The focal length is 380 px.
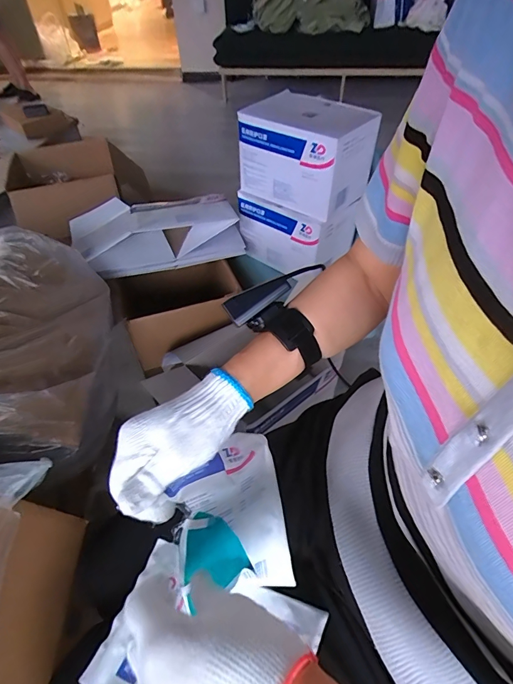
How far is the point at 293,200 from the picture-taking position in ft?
3.062

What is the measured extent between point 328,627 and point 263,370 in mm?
238

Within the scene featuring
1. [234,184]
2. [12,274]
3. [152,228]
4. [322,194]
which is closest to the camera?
[12,274]

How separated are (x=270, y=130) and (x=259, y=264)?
340 mm

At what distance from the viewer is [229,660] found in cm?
20.2

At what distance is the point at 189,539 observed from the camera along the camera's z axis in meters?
0.307

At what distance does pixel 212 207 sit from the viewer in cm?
105.5

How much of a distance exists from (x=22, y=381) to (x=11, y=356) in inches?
1.86

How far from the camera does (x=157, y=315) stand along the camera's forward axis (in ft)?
2.928

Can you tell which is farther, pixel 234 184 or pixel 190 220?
pixel 234 184

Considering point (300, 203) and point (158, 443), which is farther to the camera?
point (300, 203)

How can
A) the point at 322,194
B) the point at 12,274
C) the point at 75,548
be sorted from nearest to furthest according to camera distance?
the point at 75,548 → the point at 12,274 → the point at 322,194

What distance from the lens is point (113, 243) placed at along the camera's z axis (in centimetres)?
95.9

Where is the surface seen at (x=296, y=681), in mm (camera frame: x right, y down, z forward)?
(20, 171, 194)

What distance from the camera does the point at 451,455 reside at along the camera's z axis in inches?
7.89

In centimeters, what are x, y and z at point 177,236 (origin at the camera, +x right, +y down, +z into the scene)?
(-20.5, -27.2, 99.4)

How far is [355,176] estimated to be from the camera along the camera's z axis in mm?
907

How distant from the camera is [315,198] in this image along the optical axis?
88.3 centimetres

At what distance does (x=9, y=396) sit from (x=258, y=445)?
1.207 feet

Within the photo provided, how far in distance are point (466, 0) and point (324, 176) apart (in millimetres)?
656

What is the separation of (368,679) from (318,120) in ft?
3.172

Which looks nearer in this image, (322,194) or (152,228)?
(322,194)

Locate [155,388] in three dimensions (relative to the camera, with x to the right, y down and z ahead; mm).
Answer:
(-190, 87, 726)
